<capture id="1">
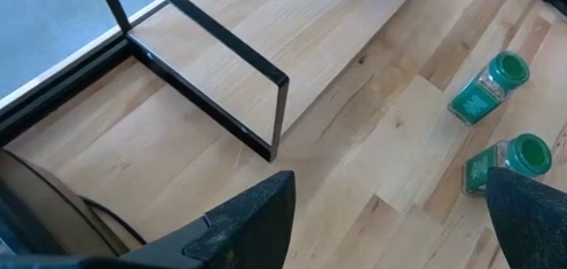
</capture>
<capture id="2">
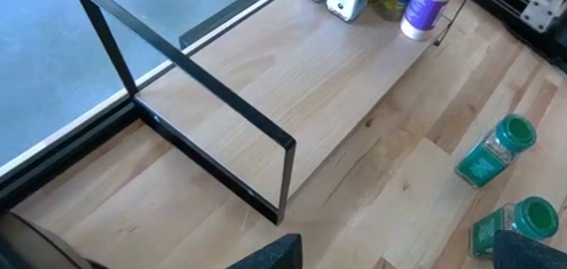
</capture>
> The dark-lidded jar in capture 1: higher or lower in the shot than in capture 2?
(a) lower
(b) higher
b
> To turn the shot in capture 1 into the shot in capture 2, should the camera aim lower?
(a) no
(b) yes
a
